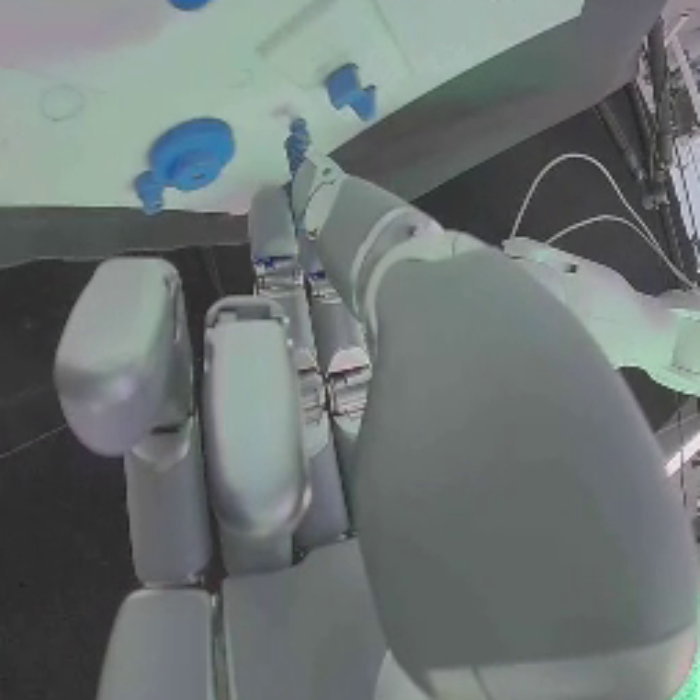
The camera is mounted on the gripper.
**For the surface at column 693, row 34 and the surface at column 279, row 34, how much farther from the camera is the first?
(A) 37.9in
(B) 58.9in
(C) 24.4in**
B

**Tell me which of the surface at column 533, row 78 and the gear at column 186, row 158 sits nearer to the lens.
(A) the surface at column 533, row 78
(B) the gear at column 186, row 158**
B

**Estimate how far from the lens the surface at column 522, row 158 is.
(A) 107.5in
(B) 12.1in
(C) 25.0in
(D) 51.9in**
C

**If I'm looking through this camera, how far away is the surface at column 687, row 376?
(A) 13.8in
(B) 7.6in**
A

**whats closer to the camera the surface at column 423, row 177 or the surface at column 489, row 81
(A) the surface at column 423, row 177
(B) the surface at column 489, row 81**
B

